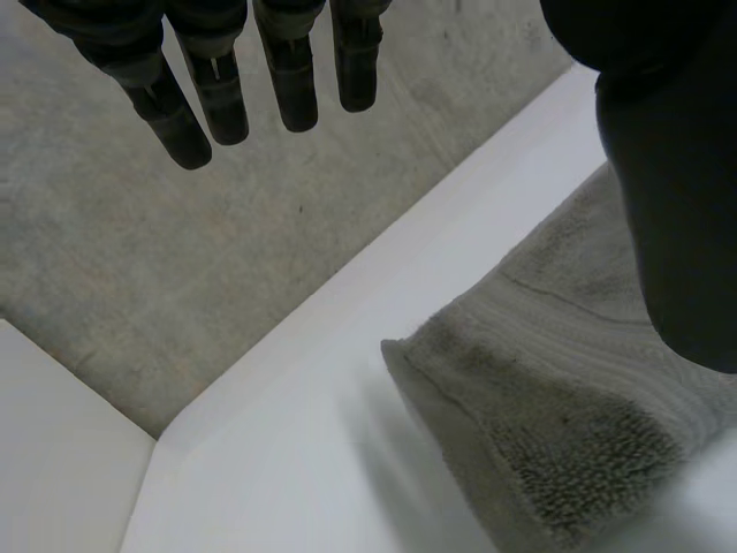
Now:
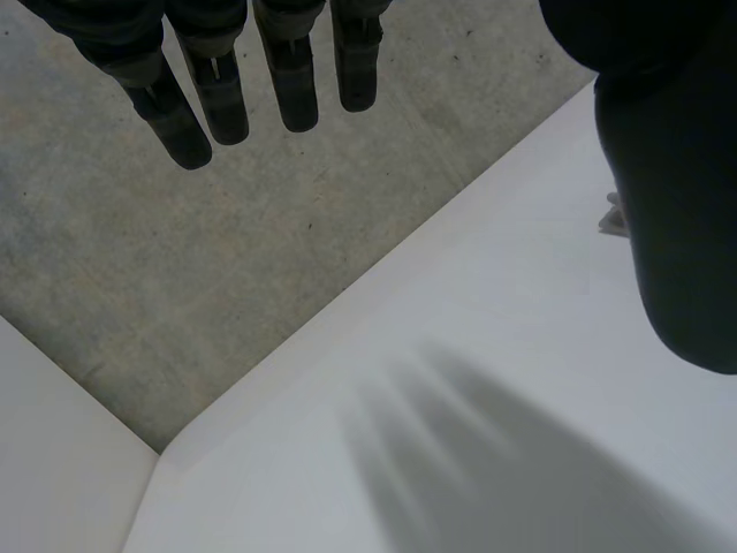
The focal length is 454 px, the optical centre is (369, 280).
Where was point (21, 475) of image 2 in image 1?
out of view
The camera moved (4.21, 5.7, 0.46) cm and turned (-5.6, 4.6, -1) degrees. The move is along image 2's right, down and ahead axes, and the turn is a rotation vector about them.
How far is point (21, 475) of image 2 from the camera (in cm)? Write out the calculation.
Match in image 1: out of view, so can't triangulate
Estimated depth ≈ 39.1 cm
